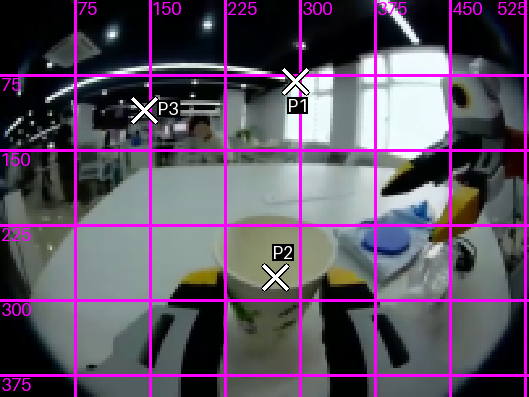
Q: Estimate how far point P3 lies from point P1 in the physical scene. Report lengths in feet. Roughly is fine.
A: Around 16 ft, point to point.
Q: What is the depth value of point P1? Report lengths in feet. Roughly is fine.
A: The depth is 13 ft.
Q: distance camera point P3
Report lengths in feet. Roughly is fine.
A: Looks like 14 ft.
